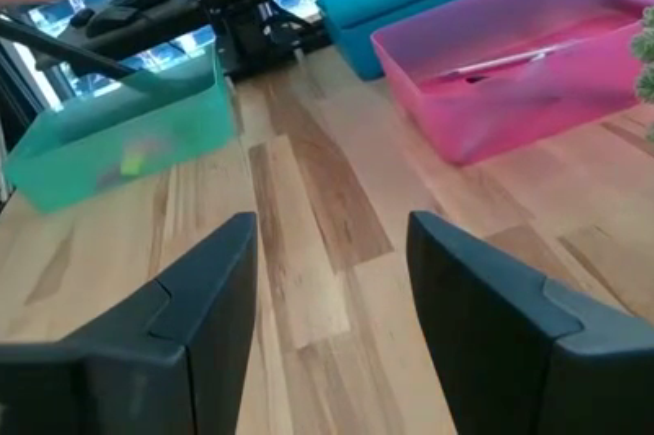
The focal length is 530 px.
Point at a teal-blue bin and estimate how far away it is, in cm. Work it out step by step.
Position in the image: (103, 140)
Endpoints: (7, 176), (227, 92)
Apparent span = √((227 − 7)² + (176 − 92)²) = 235 px
Actual span ≈ 24.9 cm
Distance from the camera = focal length × actual span / apparent span = 530 × 24.9 / 235 = 56.2 cm
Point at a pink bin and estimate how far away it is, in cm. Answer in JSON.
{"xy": [537, 67], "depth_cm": 36.8}
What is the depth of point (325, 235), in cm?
38.9
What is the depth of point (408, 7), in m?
0.74
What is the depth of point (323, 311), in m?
0.33
